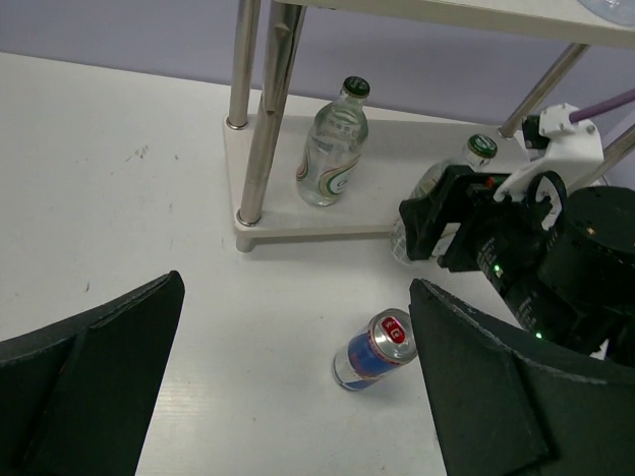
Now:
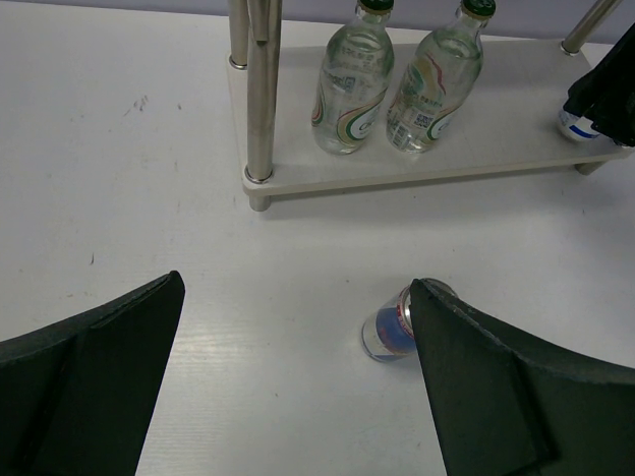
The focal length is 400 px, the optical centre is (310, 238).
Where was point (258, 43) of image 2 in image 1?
[268, 112]
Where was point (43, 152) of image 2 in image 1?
[47, 188]
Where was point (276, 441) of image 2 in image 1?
[253, 463]
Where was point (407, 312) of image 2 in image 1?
[376, 336]
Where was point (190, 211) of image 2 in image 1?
[182, 248]
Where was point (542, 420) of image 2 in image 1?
on the gripper
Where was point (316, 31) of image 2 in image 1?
[299, 103]
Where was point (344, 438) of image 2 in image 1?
[316, 461]
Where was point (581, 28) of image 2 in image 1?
[514, 118]
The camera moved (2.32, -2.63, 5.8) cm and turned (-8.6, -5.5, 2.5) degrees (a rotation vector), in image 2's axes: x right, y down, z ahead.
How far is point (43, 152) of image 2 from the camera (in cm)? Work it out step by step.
Same point in image 1: (47, 188)
Lens distortion: small
With the camera's turn undone = (47, 188) rotated by (8.6, 5.5, -2.5) degrees = (90, 141)
Parallax in x = 90 - 43 = 47 px
Pixels from centre = 90 - 310 = -220 px
Depth = (focal length × move right - pixels from centre × move ahead) / parallax = (400 × 2.32 - (-220) × 5.8) / 47 = (928 - (-1276)) / 47 = 2204 / 47 = 46.9 cm
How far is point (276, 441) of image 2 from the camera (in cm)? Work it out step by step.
Same point in image 1: (253, 463)
Lens distortion: small
With the camera's turn undone = (253, 463) rotated by (8.6, 5.5, -2.5) degrees = (302, 390)
Parallax in y = 390 - 441 = -51 px
Pixels from centre = 390 - 238 = 152 px
Depth = (focal length × move down - pixels from centre × move ahead) / parallax = (400 × (-2.63) - 152 × 5.8) / (-51) = (-1052 - 881.6) / (-51) = -1933.6 / (-51) = 37.9 cm
